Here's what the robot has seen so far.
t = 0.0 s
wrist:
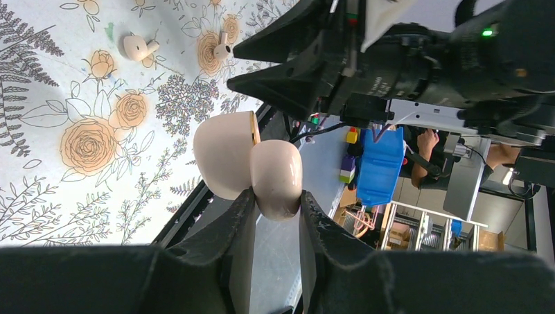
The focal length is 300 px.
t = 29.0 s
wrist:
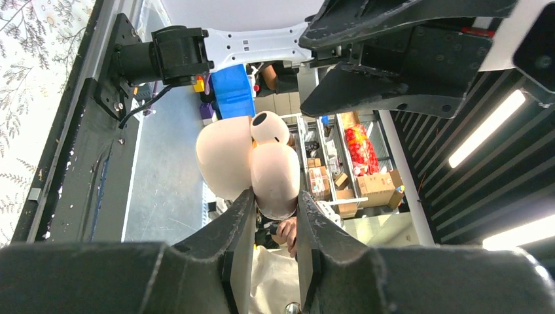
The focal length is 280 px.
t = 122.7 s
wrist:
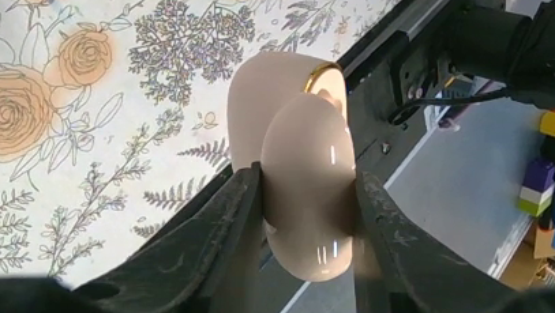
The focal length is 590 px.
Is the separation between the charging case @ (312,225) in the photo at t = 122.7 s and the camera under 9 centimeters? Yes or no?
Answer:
no
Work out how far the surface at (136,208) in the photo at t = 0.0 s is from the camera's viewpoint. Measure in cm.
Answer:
25.7
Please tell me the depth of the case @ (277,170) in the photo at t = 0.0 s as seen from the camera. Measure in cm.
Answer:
11.8
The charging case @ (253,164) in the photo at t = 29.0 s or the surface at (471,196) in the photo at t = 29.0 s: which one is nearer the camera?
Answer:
charging case @ (253,164) in the photo at t = 29.0 s
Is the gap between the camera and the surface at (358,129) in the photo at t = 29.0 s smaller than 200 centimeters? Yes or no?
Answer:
no
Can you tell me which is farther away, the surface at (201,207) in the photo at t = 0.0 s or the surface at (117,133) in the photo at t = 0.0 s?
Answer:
surface at (201,207) in the photo at t = 0.0 s
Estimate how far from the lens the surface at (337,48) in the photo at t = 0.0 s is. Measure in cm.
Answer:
18.7
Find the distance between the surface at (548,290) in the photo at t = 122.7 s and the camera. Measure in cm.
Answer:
3.5
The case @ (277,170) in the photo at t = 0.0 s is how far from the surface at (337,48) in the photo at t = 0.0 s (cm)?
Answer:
10.8
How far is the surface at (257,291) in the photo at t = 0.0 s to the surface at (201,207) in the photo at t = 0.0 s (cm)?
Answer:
27.2
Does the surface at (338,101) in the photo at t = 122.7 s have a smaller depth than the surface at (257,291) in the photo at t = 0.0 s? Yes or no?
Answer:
yes
